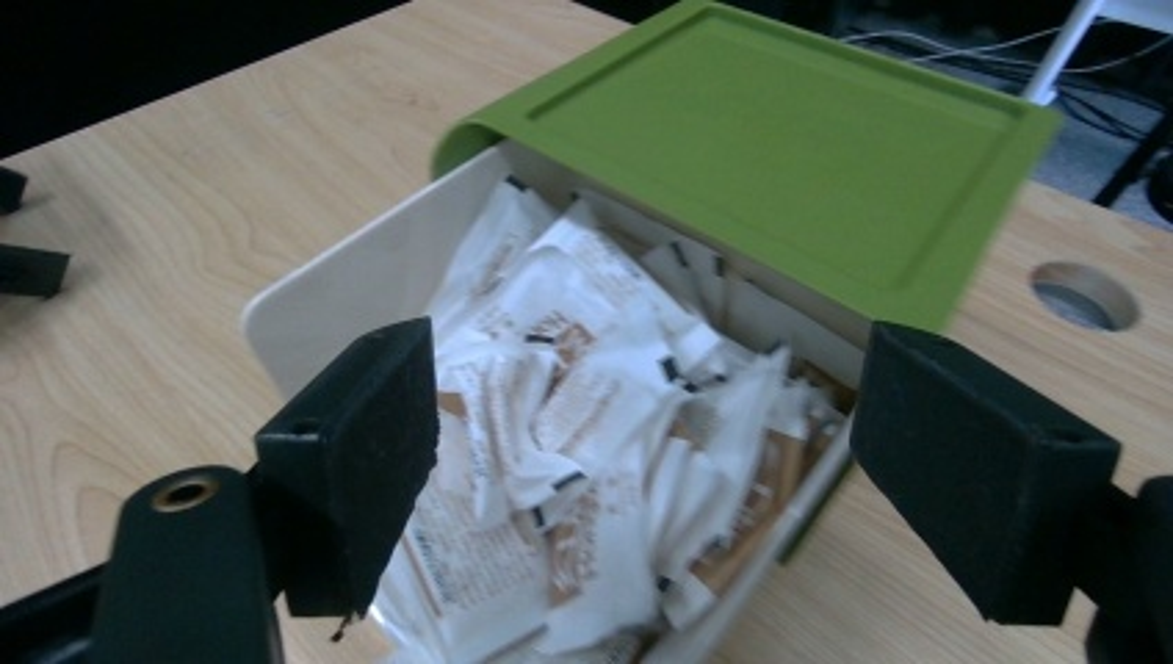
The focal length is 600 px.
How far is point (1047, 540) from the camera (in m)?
0.07
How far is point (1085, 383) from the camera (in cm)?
27.6
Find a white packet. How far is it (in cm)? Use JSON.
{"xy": [515, 217], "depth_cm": 20.3}
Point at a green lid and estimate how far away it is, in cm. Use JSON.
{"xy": [834, 159], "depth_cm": 17.5}
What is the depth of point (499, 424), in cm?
17.7
